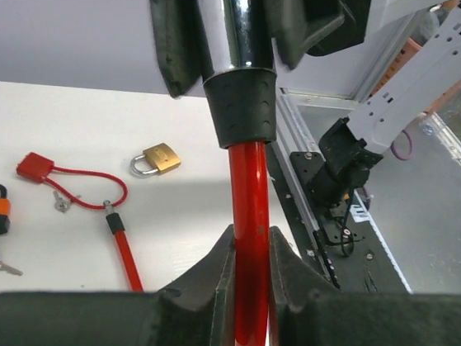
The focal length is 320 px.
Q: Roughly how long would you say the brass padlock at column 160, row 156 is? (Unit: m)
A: A ruler laid along the brass padlock at column 160, row 156 would read about 0.070 meters.
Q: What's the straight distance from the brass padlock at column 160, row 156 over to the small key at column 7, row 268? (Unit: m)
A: The segment joining the brass padlock at column 160, row 156 and the small key at column 7, row 268 has a length of 0.236 meters.
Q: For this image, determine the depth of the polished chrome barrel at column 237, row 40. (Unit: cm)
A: From where the picture was taken, the polished chrome barrel at column 237, row 40 is about 9.6 centimeters away.
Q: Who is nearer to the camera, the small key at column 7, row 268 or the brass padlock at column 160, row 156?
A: Of the small key at column 7, row 268 and the brass padlock at column 160, row 156, the camera is closer to the small key.
